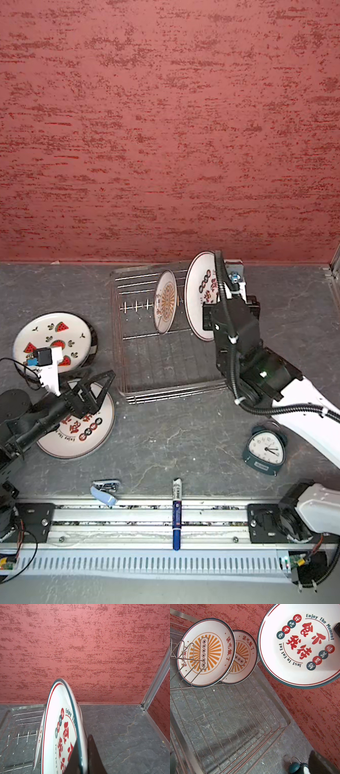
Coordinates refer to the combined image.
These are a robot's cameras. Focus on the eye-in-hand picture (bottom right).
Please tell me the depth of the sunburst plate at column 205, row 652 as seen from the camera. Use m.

The sunburst plate at column 205, row 652 sits about 0.350 m away.

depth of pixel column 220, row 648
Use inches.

It's 13.5 in away.

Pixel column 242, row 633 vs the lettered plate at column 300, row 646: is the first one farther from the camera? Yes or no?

Yes.

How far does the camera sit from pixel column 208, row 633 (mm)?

I'd say 357 mm.

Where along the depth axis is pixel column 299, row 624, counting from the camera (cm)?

Looks like 30.7 cm.

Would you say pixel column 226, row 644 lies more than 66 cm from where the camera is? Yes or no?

No.

